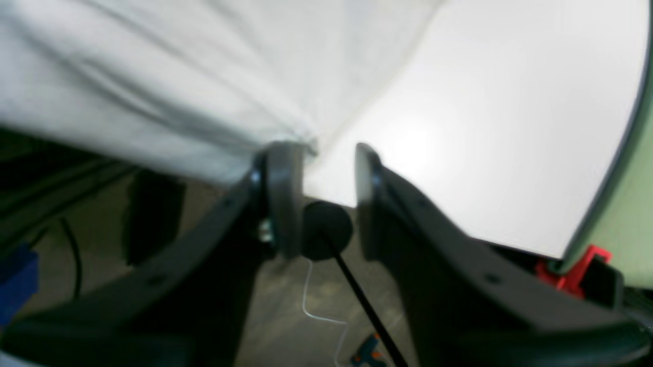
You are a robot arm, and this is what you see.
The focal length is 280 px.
Q: Depth reading at the point at (128,98)? Roughly is fine.
A: About 113 mm from the camera.
Q: For this image, determine the depth of the point at (530,258). Roughly is fine.
A: Roughly 214 mm.
Q: Which one is closer to the lens, the point at (534,228) or the point at (486,129), in this image?
A: The nearer one is the point at (486,129).
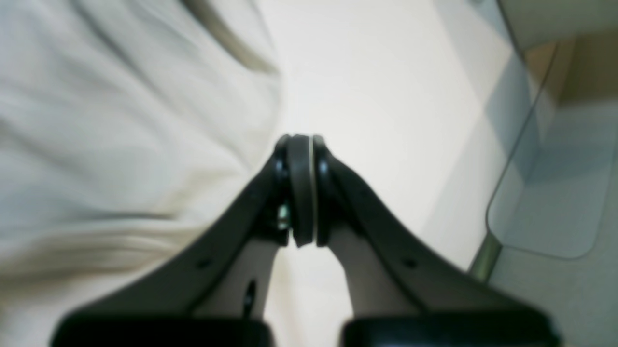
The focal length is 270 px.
Q: Depth reading at the point at (541,216)? Roughly is fine.
A: About 381 mm from the camera.
Q: For this image, determine the depth of the point at (38,39). Roughly is fine.
A: Roughly 148 mm.
Q: Which one is closer to the lens, the point at (8,62) or the point at (511,100), in this image?
A: The nearer one is the point at (8,62).
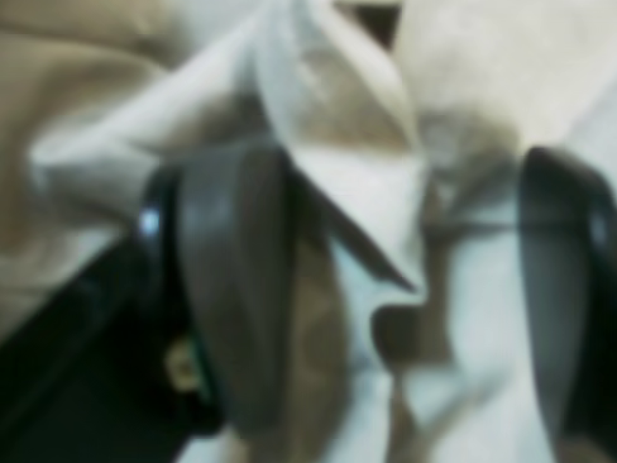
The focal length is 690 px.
Q: Depth reading at the point at (135,82)? Roughly is fine.
A: About 122 mm from the camera.
Q: For this image, determine the depth of the point at (194,98). Roughly is fine.
A: Roughly 115 mm.
Q: Which one is closer to the lens, the point at (3,416) or the point at (455,306), in this image?
A: The nearer one is the point at (3,416).
